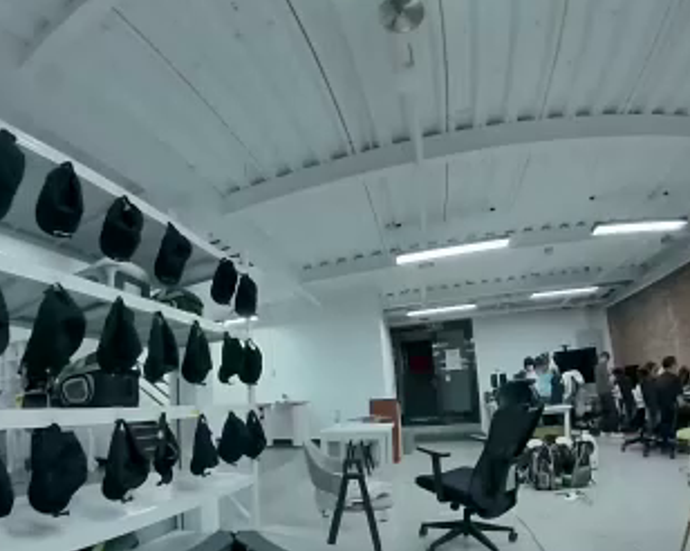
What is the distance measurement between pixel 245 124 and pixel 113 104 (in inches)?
34.11

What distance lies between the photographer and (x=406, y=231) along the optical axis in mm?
4152

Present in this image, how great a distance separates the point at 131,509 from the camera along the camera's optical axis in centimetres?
80.1

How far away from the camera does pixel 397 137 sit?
105.25 inches

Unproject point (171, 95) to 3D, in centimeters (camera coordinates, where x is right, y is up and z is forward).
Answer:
(-96.6, 116.3, 186.5)

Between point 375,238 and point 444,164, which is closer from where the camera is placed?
point 444,164

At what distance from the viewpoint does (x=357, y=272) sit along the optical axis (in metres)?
4.620

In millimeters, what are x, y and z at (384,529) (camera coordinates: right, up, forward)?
(403, -1812, 2100)

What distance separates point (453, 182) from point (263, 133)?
1.796 m

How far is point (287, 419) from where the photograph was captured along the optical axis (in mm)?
4976

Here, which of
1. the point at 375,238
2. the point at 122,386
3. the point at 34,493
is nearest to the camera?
the point at 34,493

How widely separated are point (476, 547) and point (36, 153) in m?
2.918

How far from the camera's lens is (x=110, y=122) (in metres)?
1.854

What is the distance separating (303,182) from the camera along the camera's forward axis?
9.200 feet

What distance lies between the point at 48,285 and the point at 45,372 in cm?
26.4

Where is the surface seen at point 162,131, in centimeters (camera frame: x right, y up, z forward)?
(-115.9, 105.3, 209.2)

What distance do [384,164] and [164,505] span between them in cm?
260.6

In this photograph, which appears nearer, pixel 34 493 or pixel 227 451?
pixel 34 493

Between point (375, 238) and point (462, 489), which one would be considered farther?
point (375, 238)

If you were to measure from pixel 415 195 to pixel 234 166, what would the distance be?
1734 mm

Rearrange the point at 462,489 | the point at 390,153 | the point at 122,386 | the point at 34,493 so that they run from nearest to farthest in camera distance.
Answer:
the point at 34,493, the point at 122,386, the point at 462,489, the point at 390,153

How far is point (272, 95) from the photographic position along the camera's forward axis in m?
2.097

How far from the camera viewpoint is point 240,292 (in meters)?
1.904
